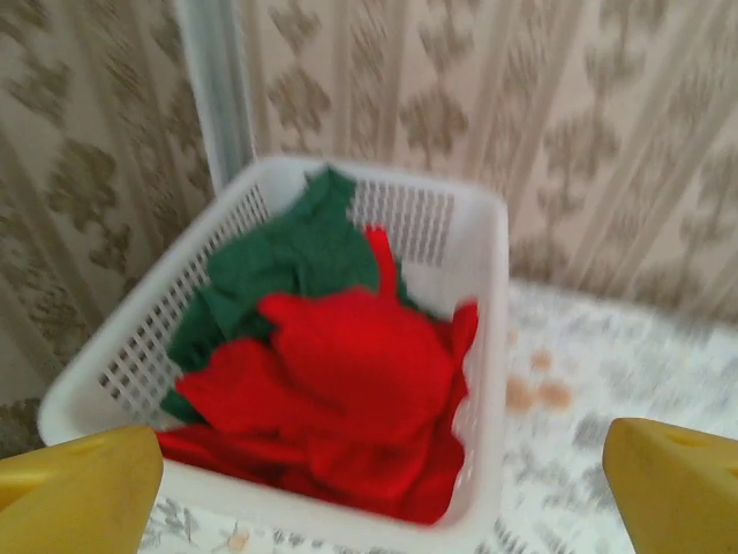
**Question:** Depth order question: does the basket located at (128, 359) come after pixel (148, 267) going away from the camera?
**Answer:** No

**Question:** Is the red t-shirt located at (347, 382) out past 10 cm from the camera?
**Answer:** Yes

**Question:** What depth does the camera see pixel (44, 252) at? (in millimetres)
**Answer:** 316 mm or so.

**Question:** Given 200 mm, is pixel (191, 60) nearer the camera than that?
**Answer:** No

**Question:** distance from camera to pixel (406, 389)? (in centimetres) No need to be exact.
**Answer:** I'd say 28 cm.

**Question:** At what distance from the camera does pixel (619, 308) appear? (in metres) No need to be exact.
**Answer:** Looks like 0.49 m.

